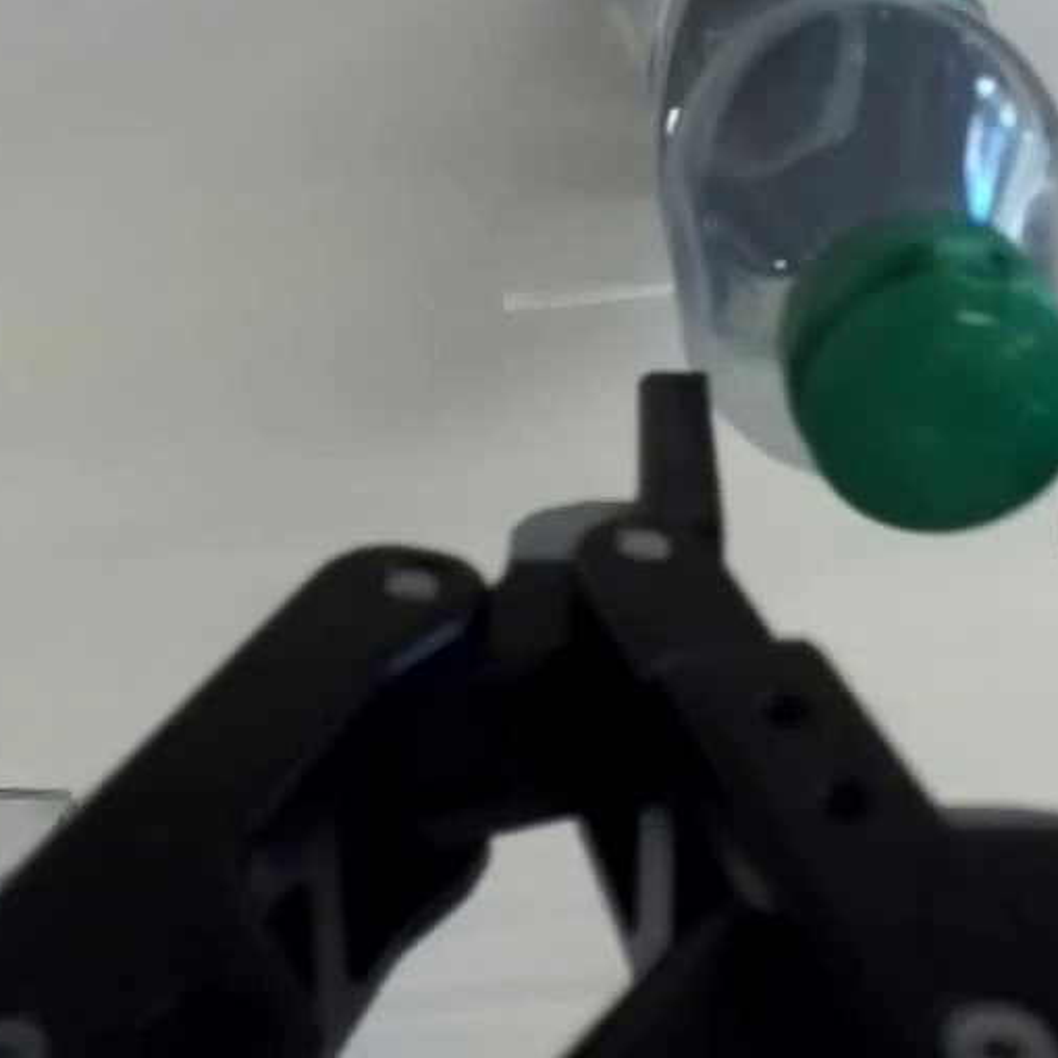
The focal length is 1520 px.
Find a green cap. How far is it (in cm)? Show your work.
Pixel: (940, 391)
Opposite edges: (872, 226), (994, 520)
Apparent size = sqrt((994 - 872)^2 + (520 - 226)^2) = 318 px
Actual size: about 3.2 cm
Depth = focal length * actual size / apparent size = 1520 * 3.2 / 318 = 15.3 cm
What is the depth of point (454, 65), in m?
0.362
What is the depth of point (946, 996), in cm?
7.1
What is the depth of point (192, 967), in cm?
8.2
